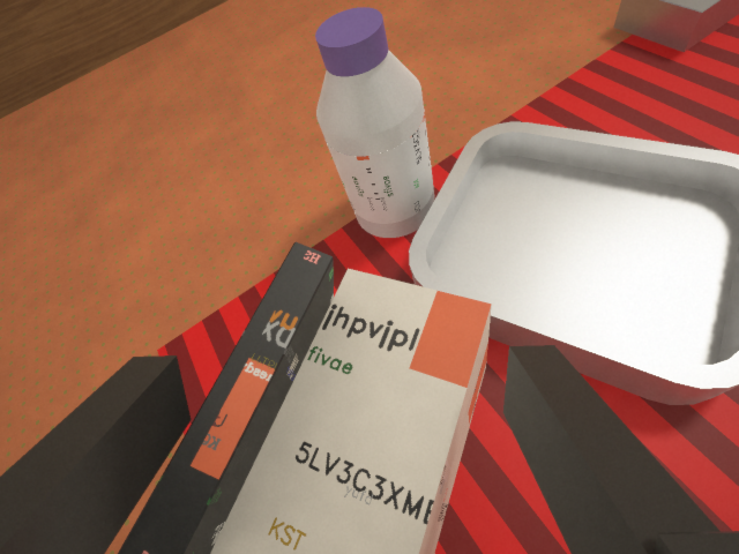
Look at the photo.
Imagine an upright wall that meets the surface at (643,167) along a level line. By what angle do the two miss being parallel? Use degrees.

0

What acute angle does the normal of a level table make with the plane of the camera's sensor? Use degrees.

57

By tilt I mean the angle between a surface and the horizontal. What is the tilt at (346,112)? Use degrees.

58

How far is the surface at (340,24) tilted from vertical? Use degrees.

90

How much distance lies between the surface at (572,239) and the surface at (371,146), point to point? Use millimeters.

120

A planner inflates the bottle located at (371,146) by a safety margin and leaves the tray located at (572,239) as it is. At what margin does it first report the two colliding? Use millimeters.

9

